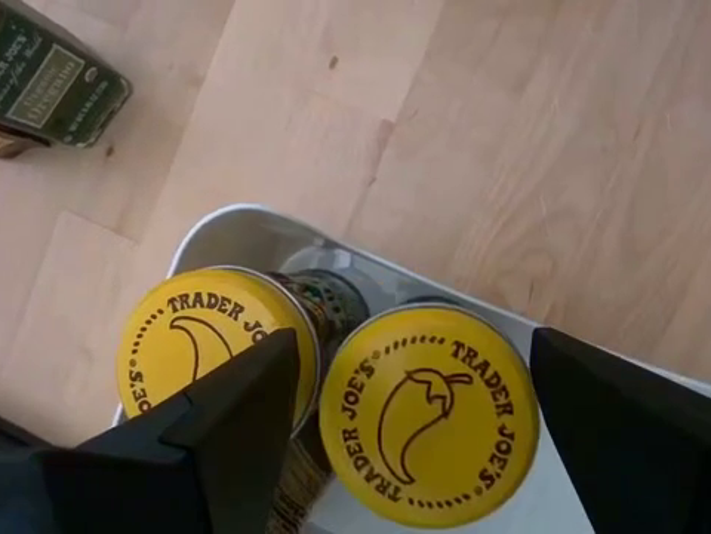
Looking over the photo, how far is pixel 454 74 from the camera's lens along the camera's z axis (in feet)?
0.687

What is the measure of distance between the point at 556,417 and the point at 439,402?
0.023m

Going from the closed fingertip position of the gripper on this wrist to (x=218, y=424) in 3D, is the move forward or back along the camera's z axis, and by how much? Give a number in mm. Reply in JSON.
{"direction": "back", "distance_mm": 42}

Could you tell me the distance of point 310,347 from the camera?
0.112 metres

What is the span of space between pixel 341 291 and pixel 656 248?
5.37 inches

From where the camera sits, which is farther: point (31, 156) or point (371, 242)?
point (31, 156)

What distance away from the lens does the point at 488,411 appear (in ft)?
0.316

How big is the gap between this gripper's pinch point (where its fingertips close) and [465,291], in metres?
0.107

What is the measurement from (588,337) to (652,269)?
0.039m

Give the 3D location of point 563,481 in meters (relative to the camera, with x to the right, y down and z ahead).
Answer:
(0.090, 0.092, 0.203)

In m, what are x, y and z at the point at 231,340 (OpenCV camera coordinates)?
(-0.028, 0.016, 0.108)

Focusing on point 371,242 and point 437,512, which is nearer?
point 437,512

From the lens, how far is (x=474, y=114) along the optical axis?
0.208 m

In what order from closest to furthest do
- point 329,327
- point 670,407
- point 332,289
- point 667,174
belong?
point 670,407 < point 329,327 < point 332,289 < point 667,174

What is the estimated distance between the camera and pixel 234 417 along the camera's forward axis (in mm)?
73

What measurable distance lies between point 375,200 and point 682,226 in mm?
129

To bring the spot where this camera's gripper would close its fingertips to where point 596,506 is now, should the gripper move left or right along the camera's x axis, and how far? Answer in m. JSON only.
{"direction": "right", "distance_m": 0.029}

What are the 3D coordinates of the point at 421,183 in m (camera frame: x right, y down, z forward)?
(0.029, -0.037, 0.212)

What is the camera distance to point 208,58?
226 millimetres

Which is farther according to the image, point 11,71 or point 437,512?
point 11,71

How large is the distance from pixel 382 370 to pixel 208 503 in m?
0.045

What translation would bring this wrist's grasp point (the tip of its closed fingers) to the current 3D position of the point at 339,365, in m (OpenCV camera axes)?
(-0.015, 0.001, -0.006)

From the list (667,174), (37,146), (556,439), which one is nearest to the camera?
(556,439)

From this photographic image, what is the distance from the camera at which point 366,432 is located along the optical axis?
3.95 inches

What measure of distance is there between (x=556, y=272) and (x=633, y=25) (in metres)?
0.107

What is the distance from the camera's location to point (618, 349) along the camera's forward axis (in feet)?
0.660

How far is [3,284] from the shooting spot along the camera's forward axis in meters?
0.245
